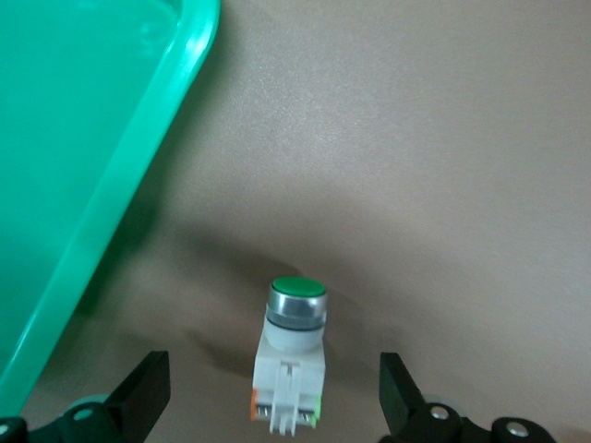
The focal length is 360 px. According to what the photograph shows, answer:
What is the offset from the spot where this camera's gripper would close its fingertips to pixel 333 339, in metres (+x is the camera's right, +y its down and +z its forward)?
(0.029, -0.003, 0.021)

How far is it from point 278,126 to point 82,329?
0.14 m

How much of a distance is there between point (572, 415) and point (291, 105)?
21.9 cm

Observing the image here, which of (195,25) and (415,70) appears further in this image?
(415,70)

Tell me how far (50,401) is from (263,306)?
0.423ft

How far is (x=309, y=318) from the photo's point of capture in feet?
0.47

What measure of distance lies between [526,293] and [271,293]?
0.13m

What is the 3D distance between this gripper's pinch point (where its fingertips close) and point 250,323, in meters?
0.03

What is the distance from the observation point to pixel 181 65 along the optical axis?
13.7cm

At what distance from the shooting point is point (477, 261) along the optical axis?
0.582 feet

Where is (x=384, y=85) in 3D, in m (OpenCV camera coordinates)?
(0.039, -0.064, 0.163)

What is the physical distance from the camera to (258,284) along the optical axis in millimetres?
180

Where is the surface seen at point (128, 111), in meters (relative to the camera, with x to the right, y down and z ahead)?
(-0.078, -0.052, 0.163)

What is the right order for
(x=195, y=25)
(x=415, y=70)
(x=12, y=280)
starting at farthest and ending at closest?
(x=12, y=280) → (x=415, y=70) → (x=195, y=25)

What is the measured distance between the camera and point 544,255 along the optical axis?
0.17 m

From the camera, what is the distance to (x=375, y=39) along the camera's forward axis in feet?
0.52

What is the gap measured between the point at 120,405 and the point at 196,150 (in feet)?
0.35

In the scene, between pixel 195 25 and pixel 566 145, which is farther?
pixel 566 145

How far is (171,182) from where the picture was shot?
0.17m

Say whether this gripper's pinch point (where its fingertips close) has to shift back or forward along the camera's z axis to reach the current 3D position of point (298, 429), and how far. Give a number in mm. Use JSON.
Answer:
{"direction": "forward", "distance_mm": 30}

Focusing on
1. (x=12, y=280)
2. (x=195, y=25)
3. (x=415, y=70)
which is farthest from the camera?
(x=12, y=280)

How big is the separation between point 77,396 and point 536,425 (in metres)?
0.21

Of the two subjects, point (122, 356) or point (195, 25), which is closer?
point (195, 25)

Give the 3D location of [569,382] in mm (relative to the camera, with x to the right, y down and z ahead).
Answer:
(143, 83, 188)

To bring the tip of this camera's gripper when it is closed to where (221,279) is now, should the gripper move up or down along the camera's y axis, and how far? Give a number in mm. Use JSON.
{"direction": "up", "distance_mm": 35}

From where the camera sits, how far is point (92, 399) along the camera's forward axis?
185 mm

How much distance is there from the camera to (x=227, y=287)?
18.1cm
